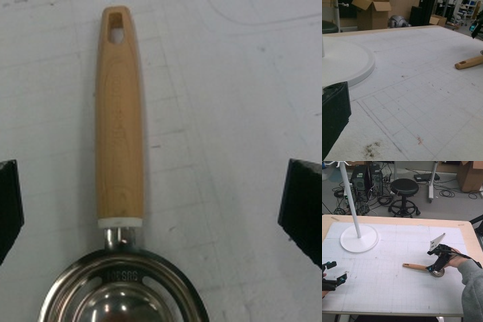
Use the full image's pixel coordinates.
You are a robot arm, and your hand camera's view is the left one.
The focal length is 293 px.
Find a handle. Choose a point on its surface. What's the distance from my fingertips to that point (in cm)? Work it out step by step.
Where the fingertips would meet: pixel (142, 177), depth ≈ 11.2 cm
Handle: pixel (119, 134), depth ≈ 13.6 cm
Ahead = object depth - fingertip depth = 13.6 - 11.2 = 2.4 cm
Right of the fingertips ≈ -0.8 cm
Down from the fingertips ≈ -1.9 cm
Distance = √(ahead² + right² + down²) = √(2.4² + (-0.8)² + (-1.9)²) = 3.2 cm
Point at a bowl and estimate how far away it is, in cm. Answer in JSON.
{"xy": [124, 295], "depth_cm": 12.8}
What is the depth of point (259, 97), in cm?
15.6
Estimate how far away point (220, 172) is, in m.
0.146
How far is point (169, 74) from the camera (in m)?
0.162
